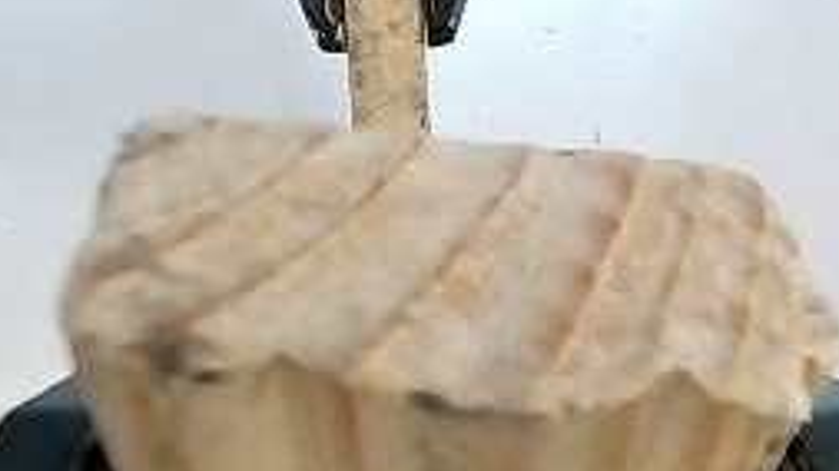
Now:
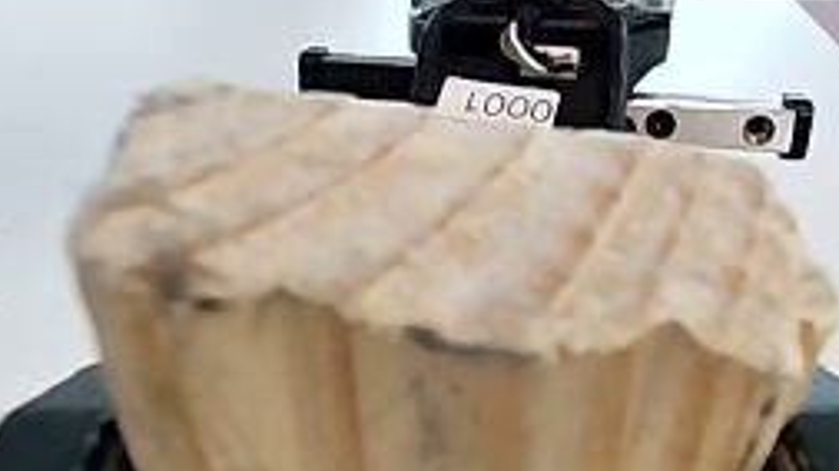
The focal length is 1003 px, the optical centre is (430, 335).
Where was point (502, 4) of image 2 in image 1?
moved
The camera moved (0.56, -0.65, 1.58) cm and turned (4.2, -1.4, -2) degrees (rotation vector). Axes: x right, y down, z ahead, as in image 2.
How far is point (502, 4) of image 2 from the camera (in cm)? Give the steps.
Same point in image 1: it moved, so can't triangulate
Estimated depth ~ 20.7 cm
